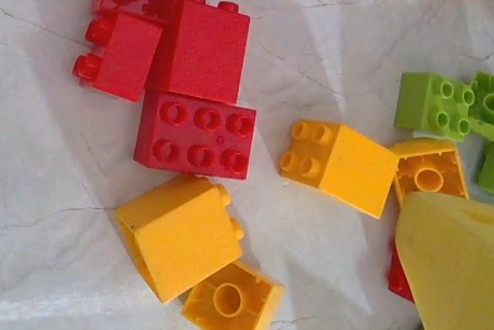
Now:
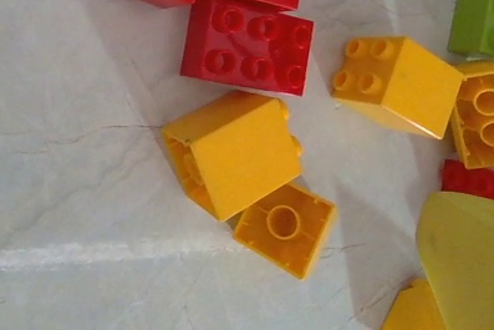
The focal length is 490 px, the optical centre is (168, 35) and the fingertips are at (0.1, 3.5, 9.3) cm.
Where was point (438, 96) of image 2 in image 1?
[374, 178]
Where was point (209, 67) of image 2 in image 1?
[157, 156]
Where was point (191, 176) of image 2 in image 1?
[141, 256]
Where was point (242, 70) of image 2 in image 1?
[187, 158]
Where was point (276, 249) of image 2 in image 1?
[224, 325]
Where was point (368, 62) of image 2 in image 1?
[309, 146]
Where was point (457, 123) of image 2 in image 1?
[400, 199]
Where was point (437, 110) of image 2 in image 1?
[373, 191]
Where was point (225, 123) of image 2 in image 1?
[166, 211]
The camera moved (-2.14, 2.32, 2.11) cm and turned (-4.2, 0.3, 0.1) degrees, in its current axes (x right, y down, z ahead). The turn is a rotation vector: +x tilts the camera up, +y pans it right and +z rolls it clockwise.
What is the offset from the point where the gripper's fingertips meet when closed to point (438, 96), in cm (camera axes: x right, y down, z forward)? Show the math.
Same point in image 1: (374, 178)
Lens distortion: small
Corrected for the turn = (374, 178) rotated by (4.2, -0.3, -0.1) degrees = (367, 139)
Shift in x = 367 - 438 = -71 px
Pixels from centre = 367 - 168 = 199 px
Depth = (focal length × move right - pixels from centre × move ahead) / shift = (490 × (-2.14) - 199 × 2.11) / (-71) = (-1048.6 - 419.89) / (-71) = -1468.49 / (-71) = 20.7 cm
Right of the camera = (x - centre x) × depth / focal length = (438 - 168) × 20.7 / 490 = 11.4 cm
Down from the camera = (y - centre y) × depth / focal length = (96 - 35) × 20.7 / 490 = 2.6 cm
Offset = (right, down, depth) - fingertips = (11.4, 2.6, 20.7) - (0.1, 3.5, 9.3) = (11.3, -0.9, 11.4) cm
Between the fingers? no
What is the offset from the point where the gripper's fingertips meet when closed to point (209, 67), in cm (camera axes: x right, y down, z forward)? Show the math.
Same point in image 1: (157, 156)
Lens distortion: small
Corrected for the turn = (157, 156) rotated by (4.2, -0.3, -0.1) degrees = (155, 119)
Shift in x = 155 - 209 = -54 px
Pixels from centre = 155 - 168 = -13 px
Depth = (focal length × move right - pixels from centre × move ahead) / shift = (490 × (-2.14) - (-13) × 2.11) / (-54) = (-1048.6 - (-27.43)) / (-54) = -1021.17 / (-54) = 18.9 cm
Right of the camera = (x - centre x) × depth / focal length = (209 - 168) × 18.9 / 490 = 1.6 cm
Down from the camera = (y - centre y) × depth / focal length = (67 - 35) × 18.9 / 490 = 1.2 cm
Offset = (right, down, depth) - fingertips = (1.6, 1.2, 18.9) - (0.1, 3.5, 9.3) = (1.5, -2.3, 9.6) cm
Between the fingers? no
